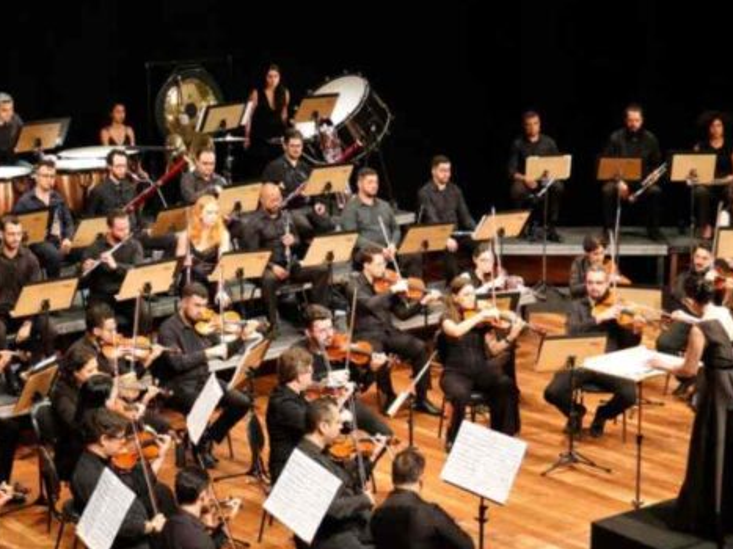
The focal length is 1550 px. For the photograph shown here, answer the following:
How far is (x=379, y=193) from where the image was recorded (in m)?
16.3

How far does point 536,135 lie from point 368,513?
24.2 ft

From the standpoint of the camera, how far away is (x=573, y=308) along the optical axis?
10700 mm

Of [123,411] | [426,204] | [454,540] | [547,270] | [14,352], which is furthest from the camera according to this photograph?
[547,270]

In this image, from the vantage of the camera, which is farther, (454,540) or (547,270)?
(547,270)

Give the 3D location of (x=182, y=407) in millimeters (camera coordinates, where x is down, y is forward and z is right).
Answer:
(847, 9857, -1173)

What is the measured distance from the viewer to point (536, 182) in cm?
1356

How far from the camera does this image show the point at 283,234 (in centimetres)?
1230

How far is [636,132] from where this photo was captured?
47.4 feet

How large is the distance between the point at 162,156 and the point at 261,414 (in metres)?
4.55

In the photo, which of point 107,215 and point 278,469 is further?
point 107,215

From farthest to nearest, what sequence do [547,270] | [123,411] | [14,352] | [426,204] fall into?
[547,270] > [426,204] > [14,352] > [123,411]

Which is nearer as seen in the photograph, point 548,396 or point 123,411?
point 123,411

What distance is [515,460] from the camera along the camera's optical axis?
6971 millimetres

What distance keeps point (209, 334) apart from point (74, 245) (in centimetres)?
155

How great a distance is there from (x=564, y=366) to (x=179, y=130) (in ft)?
20.6

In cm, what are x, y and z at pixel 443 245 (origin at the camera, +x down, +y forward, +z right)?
(-23, 1223, 60)

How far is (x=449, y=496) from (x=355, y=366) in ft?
4.19

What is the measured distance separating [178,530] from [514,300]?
4673 mm

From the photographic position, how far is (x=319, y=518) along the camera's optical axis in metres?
6.67

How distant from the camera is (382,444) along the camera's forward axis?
7.90 m

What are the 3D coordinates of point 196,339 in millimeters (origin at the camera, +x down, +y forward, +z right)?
(426, 10099, -1108)

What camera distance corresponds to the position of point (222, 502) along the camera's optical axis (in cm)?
738
